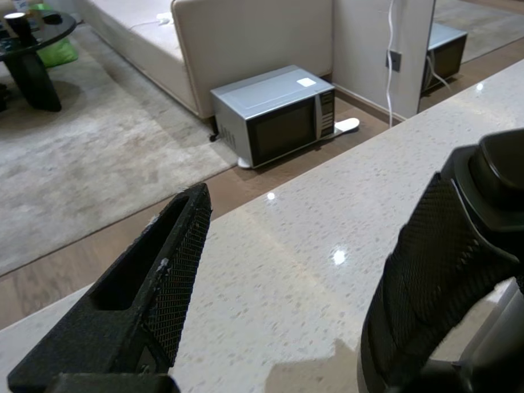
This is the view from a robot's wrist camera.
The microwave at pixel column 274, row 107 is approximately 0.392 m in width.
